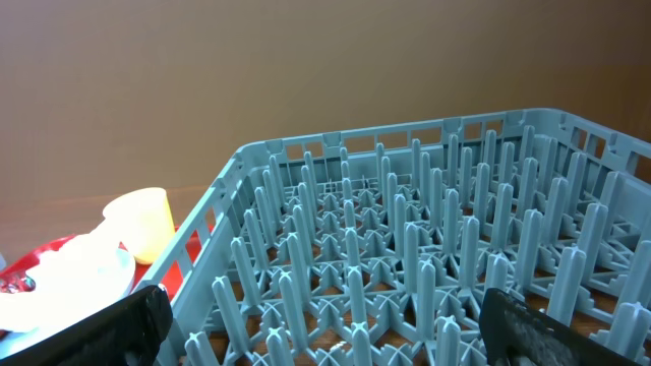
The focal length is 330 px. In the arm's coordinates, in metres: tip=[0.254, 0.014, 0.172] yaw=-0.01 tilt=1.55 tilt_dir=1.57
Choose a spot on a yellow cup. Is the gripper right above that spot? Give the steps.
Yellow cup: pixel (142, 220)
Going straight down, the gripper lands: below the picture
Gap right in the picture ≈ -0.236 m
Gap up in the picture ≈ 0.264 m
Picture right, in the arm's axes = (cos(yaw), sin(yaw)) = (cos(-0.01), sin(-0.01)) = (1.000, -0.010)
Picture up, in the arm's axes = (-sin(yaw), cos(yaw)) = (0.010, 1.000)
Move = gap right × picture right + gap up × picture up = -0.236 × (1.000, -0.010) + 0.264 × (0.010, 1.000) = (-0.233, 0.266) m
Target = tip + move = (0.254, 0.014) + (-0.233, 0.266) = (0.021, 0.280) m
Length of the move = √((-0.233)² + 0.266²) = 0.354 m
Lined up (within 0.02 m)? 0.354 ≥ 0.02, so no
